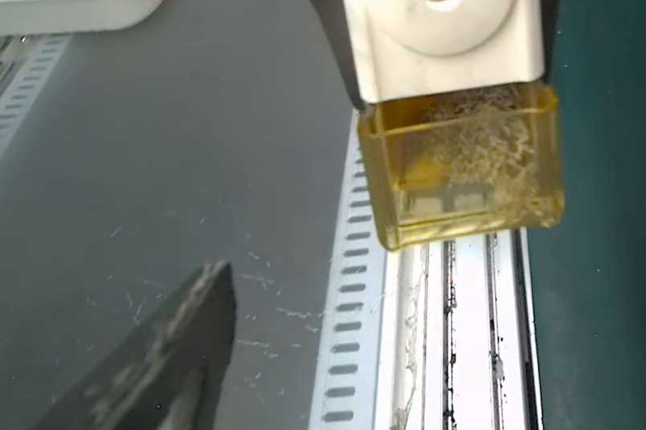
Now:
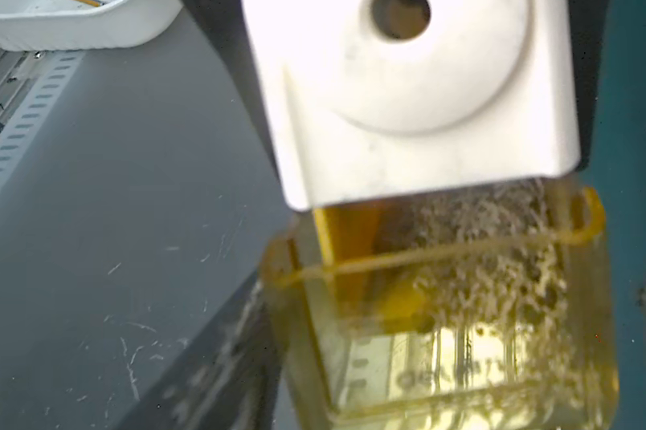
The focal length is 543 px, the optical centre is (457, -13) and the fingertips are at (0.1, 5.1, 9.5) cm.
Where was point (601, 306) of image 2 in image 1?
[555, 151]
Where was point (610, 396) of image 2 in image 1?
[558, 209]
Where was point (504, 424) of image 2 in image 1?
[488, 226]
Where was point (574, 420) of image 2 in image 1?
[536, 221]
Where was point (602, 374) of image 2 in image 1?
[554, 196]
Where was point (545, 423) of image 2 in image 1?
[516, 224]
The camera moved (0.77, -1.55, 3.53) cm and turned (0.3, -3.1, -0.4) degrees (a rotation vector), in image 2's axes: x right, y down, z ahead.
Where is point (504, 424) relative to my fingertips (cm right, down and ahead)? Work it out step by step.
In image 1: (488, 226)
Lens distortion: small
Without the rotation = (488, 226) rotated by (-0.3, 3.1, 0.4) degrees = (516, 231)
Disparity in y = 231 - 424 = -193 px
Pixels from centre = 231 - (-13) = 244 px
Depth = (focal length × move down - pixels from centre × move ahead) / disparity = (543 × (-1.55) - 244 × 3.53) / (-193) = (-841.65 - 861.32) / (-193) = -1702.97 / (-193) = 8.8 cm
Right of the camera ≈ 0.7 cm
Down from the camera ≈ 6.7 cm
From the fingertips = (right, down, depth) - fingertips = (0.7, 6.7, 8.8) - (0.1, 5.1, 9.5) = (0.6, 1.6, -0.7) cm
Would the fingertips close on that exact spot? maybe
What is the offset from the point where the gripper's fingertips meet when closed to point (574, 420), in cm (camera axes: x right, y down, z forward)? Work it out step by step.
In image 1: (536, 221)
Lens distortion: small
Without the rotation = (536, 221) rotated by (-0.3, 3.1, 0.4) degrees = (565, 227)
Disparity in y = 227 - 420 = -193 px
Pixels from centre = 227 - (-13) = 240 px
Depth = (focal length × move down - pixels from centre × move ahead) / disparity = (543 × (-1.55) - 240 × 3.53) / (-193) = (-841.65 - 847.2) / (-193) = -1688.85 / (-193) = 8.8 cm
Right of the camera ≈ 1.9 cm
Down from the camera ≈ 6.6 cm
From the fingertips = (right, down, depth) - fingertips = (1.9, 6.6, 8.8) - (0.1, 5.1, 9.5) = (1.8, 1.5, -0.7) cm
Would the fingertips close on that exact spot? yes
